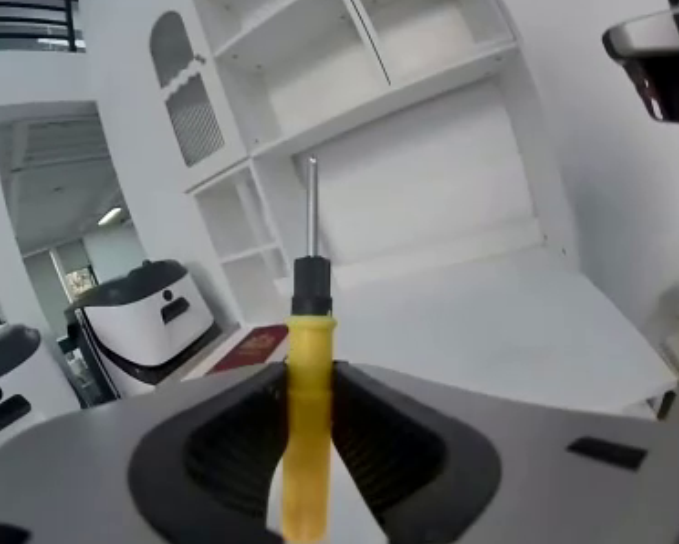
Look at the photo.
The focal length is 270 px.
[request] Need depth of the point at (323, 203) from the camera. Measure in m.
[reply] 0.986 metres
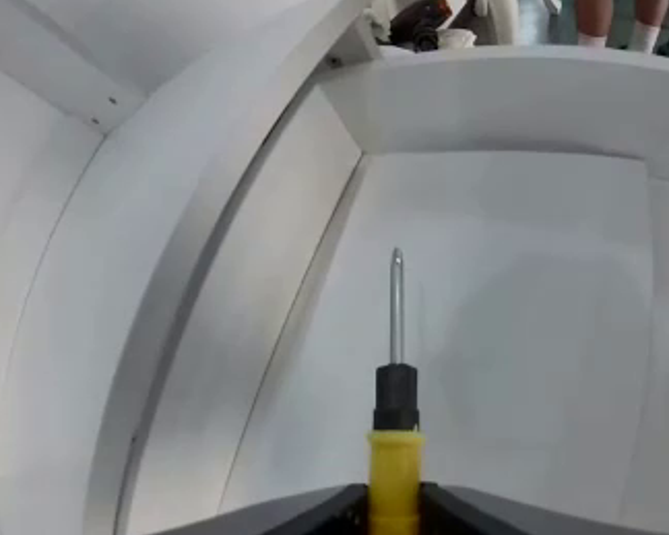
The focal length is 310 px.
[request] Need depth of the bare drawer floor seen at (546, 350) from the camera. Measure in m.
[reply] 0.127 metres
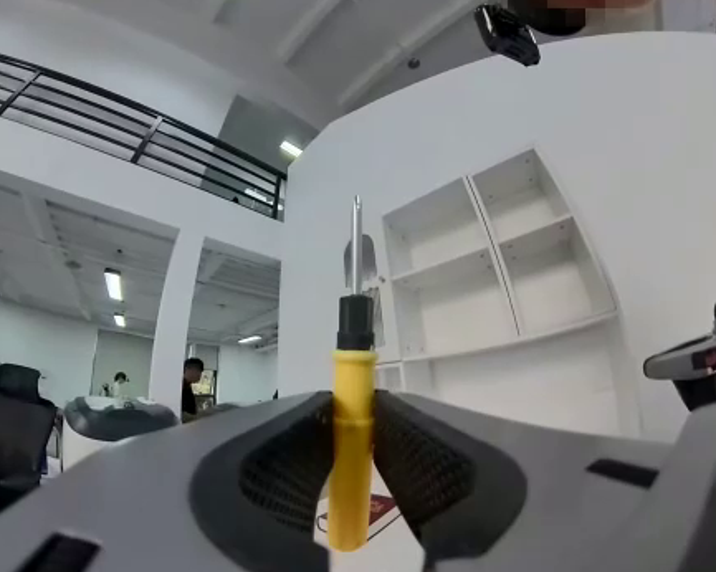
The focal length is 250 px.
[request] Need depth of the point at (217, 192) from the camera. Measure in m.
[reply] 2.314 metres
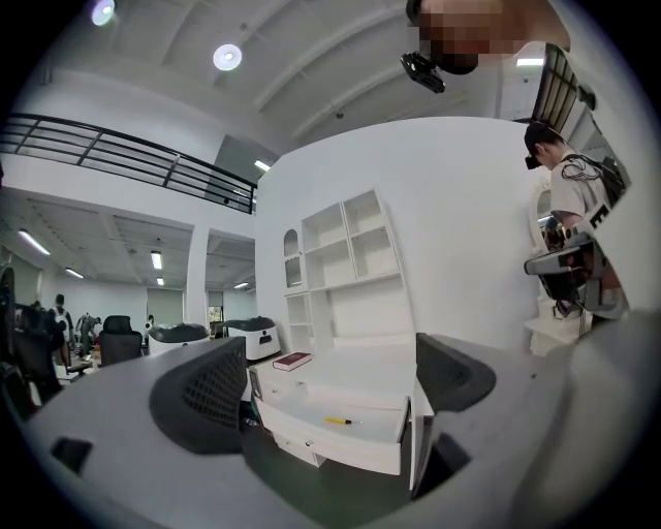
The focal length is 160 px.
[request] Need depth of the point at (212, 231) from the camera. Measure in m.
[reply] 1.920 metres
